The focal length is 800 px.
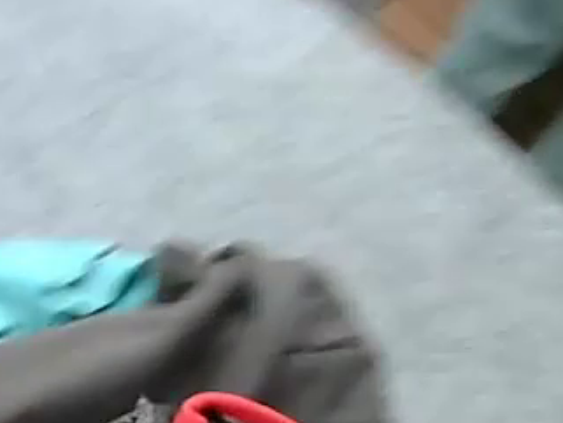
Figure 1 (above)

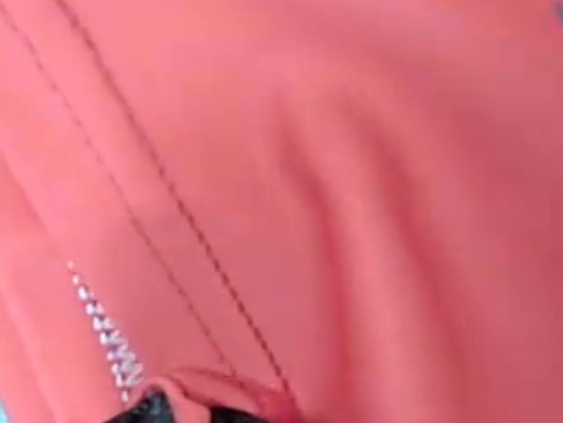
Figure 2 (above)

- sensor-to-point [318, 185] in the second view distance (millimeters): 112
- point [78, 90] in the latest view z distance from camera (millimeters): 107
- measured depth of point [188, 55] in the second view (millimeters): 107
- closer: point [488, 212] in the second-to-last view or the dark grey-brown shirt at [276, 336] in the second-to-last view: dark grey-brown shirt at [276, 336] in the second-to-last view
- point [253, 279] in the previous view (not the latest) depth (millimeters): 359
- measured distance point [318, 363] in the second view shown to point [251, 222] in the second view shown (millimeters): 24
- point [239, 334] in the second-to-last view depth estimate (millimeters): 341
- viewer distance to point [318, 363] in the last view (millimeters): 117
